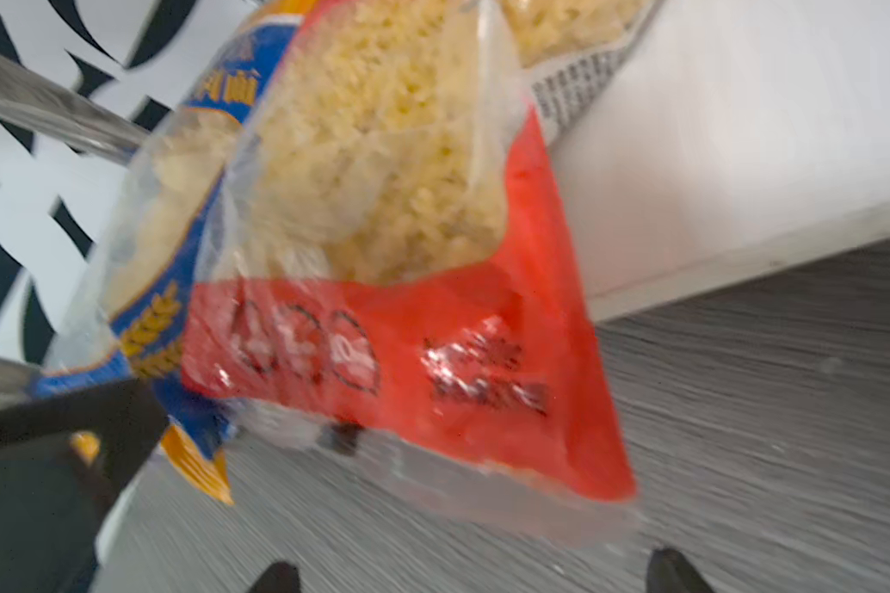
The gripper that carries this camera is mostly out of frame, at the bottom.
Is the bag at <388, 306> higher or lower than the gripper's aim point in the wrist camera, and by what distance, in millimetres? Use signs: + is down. -9
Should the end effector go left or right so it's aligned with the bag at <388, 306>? left
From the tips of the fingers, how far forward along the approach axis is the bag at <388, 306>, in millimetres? 62
